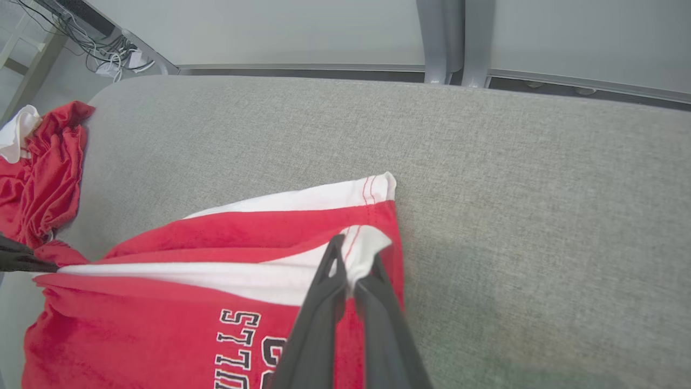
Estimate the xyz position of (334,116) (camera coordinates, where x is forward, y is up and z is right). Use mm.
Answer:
(210, 79, -10)

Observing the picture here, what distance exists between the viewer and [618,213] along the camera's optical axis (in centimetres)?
12.3

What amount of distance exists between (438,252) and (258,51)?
2.372 feet

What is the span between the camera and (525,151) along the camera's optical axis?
0.492 ft

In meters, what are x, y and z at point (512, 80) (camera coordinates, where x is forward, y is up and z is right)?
(0.442, 0.230, 0.280)

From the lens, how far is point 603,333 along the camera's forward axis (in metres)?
0.110

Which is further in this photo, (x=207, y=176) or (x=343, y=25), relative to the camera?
(x=343, y=25)

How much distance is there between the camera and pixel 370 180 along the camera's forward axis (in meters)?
0.169

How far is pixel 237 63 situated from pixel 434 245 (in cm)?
83.0

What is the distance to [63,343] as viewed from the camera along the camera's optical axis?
18.6 centimetres

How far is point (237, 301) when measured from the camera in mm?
153

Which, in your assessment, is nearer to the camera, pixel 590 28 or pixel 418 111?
pixel 418 111

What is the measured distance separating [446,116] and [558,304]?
12.6 cm

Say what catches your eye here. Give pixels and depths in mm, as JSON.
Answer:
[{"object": "grey frame post", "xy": [440, 37], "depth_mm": 421}]

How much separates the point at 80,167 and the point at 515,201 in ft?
1.595

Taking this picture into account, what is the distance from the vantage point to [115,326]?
0.584 ft

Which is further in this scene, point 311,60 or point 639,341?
point 311,60

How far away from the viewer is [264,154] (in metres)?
0.218
